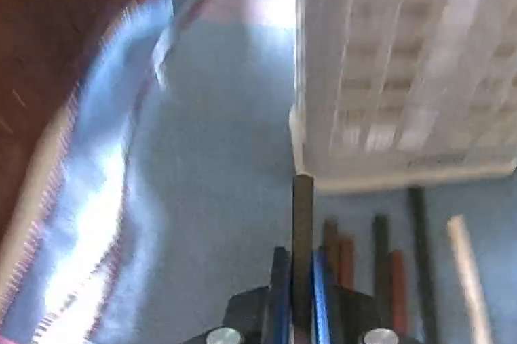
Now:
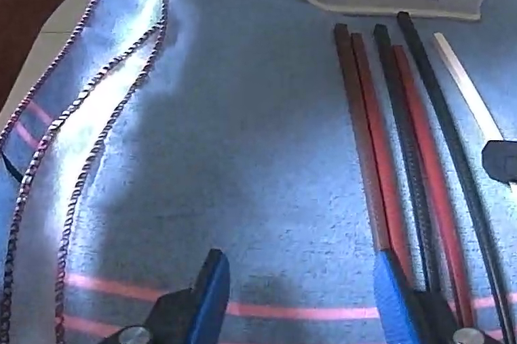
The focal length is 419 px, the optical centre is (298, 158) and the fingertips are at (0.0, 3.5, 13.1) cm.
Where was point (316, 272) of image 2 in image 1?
out of view
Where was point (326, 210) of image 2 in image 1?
out of view
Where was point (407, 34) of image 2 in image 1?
[415, 225]
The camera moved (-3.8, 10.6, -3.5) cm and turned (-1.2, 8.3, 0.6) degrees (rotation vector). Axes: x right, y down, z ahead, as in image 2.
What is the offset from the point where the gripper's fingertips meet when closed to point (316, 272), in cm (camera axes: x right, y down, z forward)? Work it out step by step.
Match in image 1: out of view, so can't triangulate
Depth ≈ 14.8 cm
Right of the camera ≈ 0.6 cm
Down from the camera ≈ 4.2 cm
From the fingertips = (right, down, depth) − fingertips = (0.6, 4.2, 14.8) − (0.0, 3.5, 13.1) = (0.6, 0.7, 1.7) cm
Would the fingertips close on that exact spot? maybe
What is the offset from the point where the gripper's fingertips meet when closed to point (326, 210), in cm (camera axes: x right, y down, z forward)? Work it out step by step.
Match in image 1: out of view, so can't triangulate
Depth ≈ 16.5 cm
Right of the camera = (x − centre x) × depth ÷ focal length = (326 − 298) × 16.5 ÷ 419 = 1.1 cm
Down from the camera = (y − centre y) × depth ÷ focal length = (210 − 158) × 16.5 ÷ 419 = 2.0 cm
From the fingertips = (right, down, depth) − fingertips = (1.1, 2.0, 16.5) − (0.0, 3.5, 13.1) = (1.1, -1.5, 3.4) cm
Would the fingertips close on that exact spot? no
